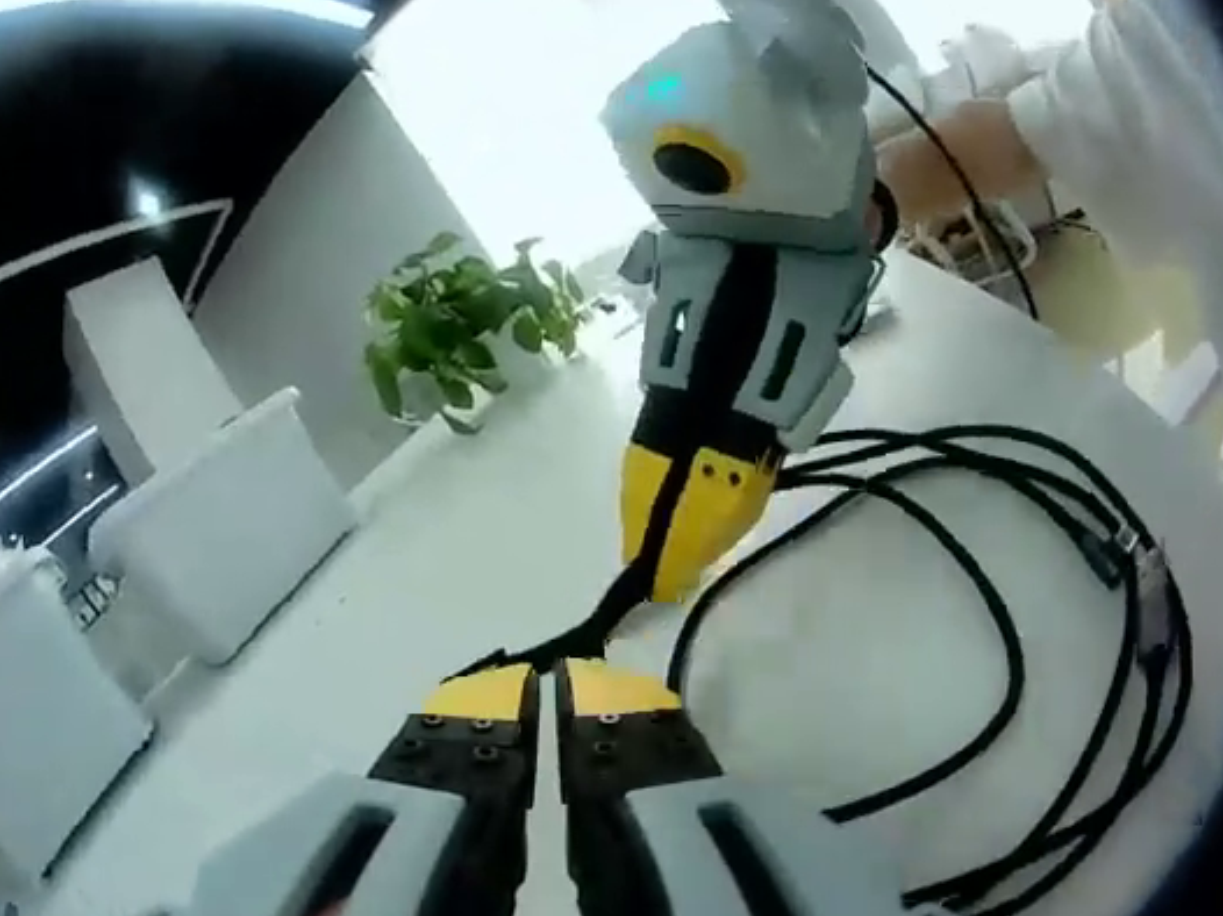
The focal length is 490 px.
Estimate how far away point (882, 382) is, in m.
0.235
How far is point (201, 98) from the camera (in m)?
1.706
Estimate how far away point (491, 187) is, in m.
2.358
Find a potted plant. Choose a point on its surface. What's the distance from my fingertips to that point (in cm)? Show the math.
Where the fingertips would meet: pixel (539, 613), depth ≈ 12.4 cm
Potted plant: pixel (463, 321), depth ≈ 79.1 cm
Ahead = object depth - fingertip depth = 79.1 - 12.4 = 66.7 cm
Right of the fingertips ≈ -13.9 cm
Down from the fingertips ≈ -22.0 cm
Total distance = √(ahead² + right² + down²) = √(66.7² + (-13.9)² + (-22.0)²) = 71.6 cm
